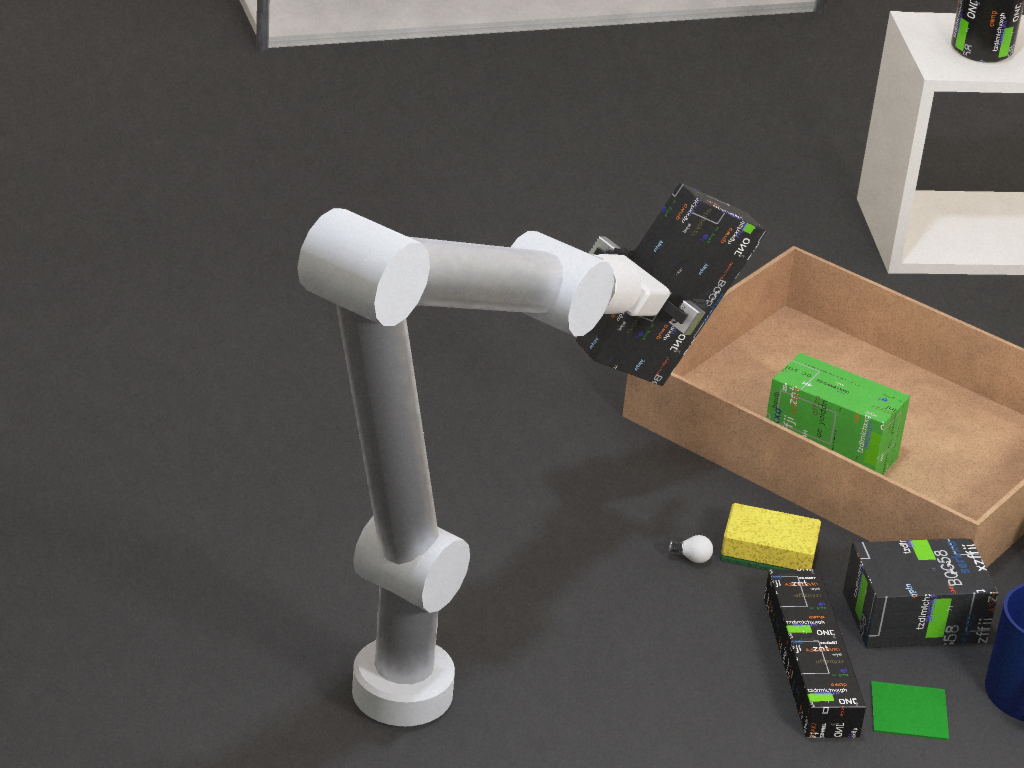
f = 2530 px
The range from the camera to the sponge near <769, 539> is 236 centimeters.
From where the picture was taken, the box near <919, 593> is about 226 centimeters away.
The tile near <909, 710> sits 222 centimeters from the camera.
